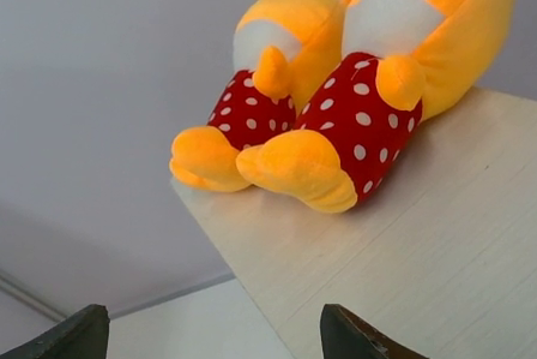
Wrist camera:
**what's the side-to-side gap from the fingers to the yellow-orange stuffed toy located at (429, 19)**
Right by 11.1 centimeters

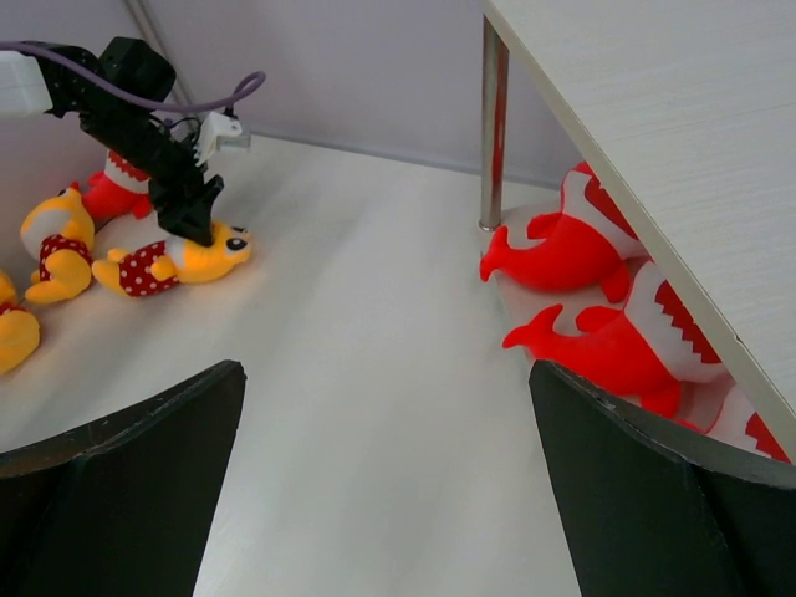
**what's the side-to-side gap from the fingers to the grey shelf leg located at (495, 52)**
Right by 9.5 centimeters

